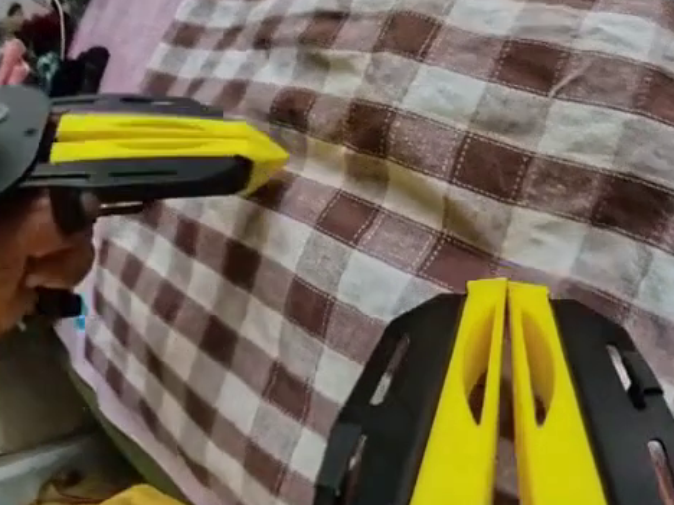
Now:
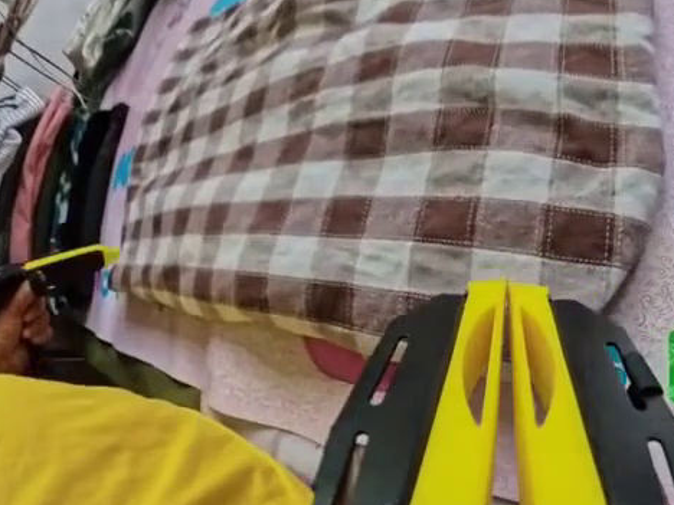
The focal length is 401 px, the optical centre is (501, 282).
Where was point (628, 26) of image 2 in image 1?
out of view
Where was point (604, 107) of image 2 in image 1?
out of view
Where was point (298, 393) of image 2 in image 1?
out of view
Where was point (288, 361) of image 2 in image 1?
out of view
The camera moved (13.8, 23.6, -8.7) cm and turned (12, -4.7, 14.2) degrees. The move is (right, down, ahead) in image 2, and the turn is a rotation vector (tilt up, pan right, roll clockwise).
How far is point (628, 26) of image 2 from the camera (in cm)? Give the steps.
Same point in image 1: out of view, so can't triangulate
Estimated depth ≈ 20.8 cm
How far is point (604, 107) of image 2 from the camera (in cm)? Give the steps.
Same point in image 1: out of view, so can't triangulate
Estimated depth ≈ 20.4 cm
